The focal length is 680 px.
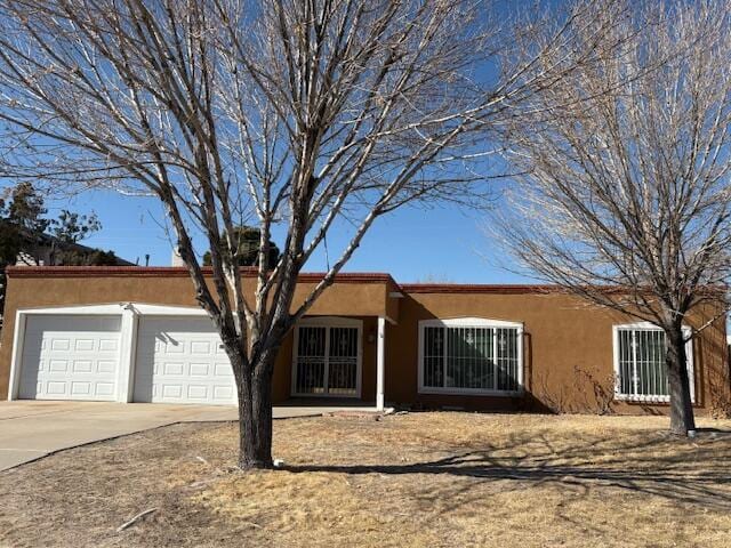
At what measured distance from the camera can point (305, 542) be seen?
5.52 m

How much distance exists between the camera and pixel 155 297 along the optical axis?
1652 centimetres

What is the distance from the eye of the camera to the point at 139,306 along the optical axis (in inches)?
650

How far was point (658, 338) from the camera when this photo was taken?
15969 millimetres

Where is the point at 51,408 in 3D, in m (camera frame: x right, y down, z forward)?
(-6.72, 2.88, 14.58)

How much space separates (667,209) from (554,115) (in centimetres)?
332

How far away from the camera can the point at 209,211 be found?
7.83 meters

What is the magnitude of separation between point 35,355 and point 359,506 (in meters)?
13.1

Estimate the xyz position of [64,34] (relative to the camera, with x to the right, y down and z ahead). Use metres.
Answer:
(-3.03, -2.41, 6.84)

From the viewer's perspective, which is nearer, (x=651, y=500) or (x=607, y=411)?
(x=651, y=500)

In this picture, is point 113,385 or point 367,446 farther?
point 113,385

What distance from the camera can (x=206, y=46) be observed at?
765cm

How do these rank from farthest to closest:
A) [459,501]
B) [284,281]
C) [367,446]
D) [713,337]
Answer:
[713,337] > [367,446] > [284,281] > [459,501]

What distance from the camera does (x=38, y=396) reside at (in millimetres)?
16547

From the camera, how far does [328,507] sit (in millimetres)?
6410

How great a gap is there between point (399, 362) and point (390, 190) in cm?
962

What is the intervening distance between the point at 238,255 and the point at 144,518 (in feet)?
10.2

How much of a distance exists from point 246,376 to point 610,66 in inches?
265

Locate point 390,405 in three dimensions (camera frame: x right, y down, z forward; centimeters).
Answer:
(60, 321, 1655)

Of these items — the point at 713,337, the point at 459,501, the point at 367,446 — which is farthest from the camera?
the point at 713,337

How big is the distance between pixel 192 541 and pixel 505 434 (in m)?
6.92

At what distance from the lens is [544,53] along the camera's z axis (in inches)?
298

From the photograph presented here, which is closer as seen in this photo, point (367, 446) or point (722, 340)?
point (367, 446)
